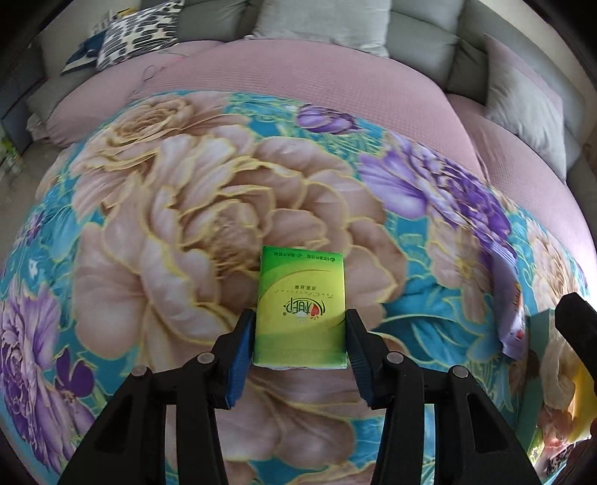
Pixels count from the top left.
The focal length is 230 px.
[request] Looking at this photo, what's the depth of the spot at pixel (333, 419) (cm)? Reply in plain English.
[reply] Measured from the camera, the spot at pixel (333, 419) is 10.7 cm away.
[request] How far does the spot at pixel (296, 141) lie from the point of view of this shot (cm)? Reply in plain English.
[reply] The distance between the lens and the spot at pixel (296, 141) is 19.6 cm.
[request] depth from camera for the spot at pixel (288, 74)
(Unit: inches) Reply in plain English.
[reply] The estimated depth of the spot at pixel (288, 74) from the camera is 11.3 in.
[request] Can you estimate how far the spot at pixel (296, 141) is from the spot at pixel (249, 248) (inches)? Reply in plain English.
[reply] The actual distance between the spot at pixel (249, 248) and the spot at pixel (296, 141) is close to 4.7 in.
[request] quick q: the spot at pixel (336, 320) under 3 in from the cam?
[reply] no
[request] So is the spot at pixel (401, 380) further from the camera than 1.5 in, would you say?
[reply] yes
